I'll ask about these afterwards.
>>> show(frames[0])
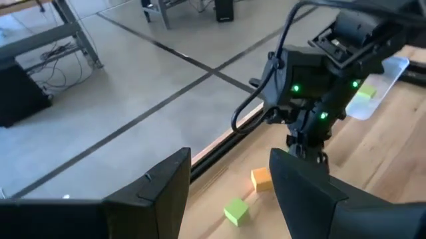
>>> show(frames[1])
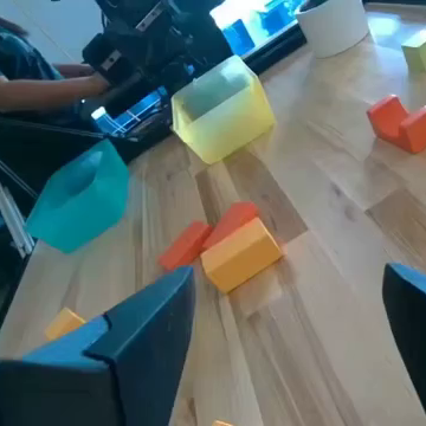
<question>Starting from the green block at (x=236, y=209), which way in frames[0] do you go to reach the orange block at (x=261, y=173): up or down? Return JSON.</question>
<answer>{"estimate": "up"}</answer>
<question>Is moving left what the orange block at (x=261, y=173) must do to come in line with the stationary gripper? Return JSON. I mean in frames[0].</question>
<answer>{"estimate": true}</answer>
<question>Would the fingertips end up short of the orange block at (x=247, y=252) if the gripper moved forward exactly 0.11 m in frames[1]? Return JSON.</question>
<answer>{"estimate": true}</answer>
